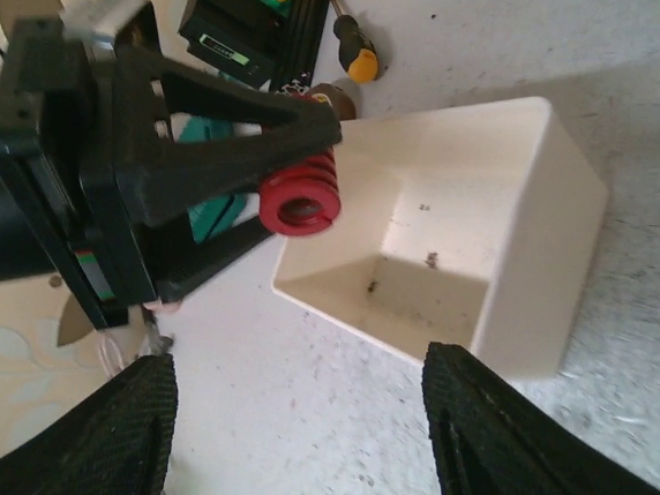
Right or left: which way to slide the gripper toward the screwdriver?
Right.
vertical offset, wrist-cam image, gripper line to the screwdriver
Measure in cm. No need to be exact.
Up 2 cm.
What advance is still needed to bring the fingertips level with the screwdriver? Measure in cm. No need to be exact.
About 31 cm.
